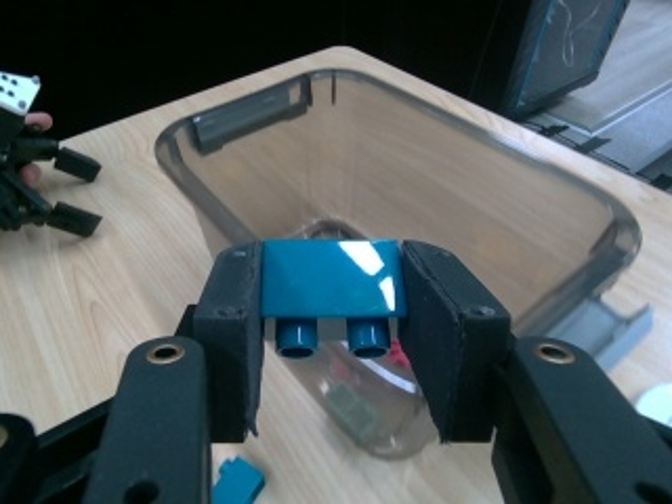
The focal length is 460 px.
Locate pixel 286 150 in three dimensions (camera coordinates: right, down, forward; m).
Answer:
(-0.039, -0.079, 0.353)

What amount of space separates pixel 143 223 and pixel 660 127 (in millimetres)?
1943

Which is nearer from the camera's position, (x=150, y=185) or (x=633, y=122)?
(x=150, y=185)

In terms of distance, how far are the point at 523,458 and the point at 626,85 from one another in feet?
7.70

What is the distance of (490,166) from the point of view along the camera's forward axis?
0.28 m

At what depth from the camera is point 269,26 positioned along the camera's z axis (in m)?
1.23

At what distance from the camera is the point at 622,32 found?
7.693 feet

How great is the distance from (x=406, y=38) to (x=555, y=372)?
66.24 inches

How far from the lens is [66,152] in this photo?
415mm

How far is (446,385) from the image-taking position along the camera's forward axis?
7.9 cm

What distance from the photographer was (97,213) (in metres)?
0.41

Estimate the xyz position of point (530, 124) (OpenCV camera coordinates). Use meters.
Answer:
(0.708, -0.467, 1.741)

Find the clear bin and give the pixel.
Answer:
[607,225]

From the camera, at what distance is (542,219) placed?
266 millimetres

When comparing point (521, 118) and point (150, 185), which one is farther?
point (521, 118)

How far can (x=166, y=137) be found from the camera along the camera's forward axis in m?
0.28

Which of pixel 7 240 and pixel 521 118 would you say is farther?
pixel 521 118

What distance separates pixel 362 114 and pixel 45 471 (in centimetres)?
31.8
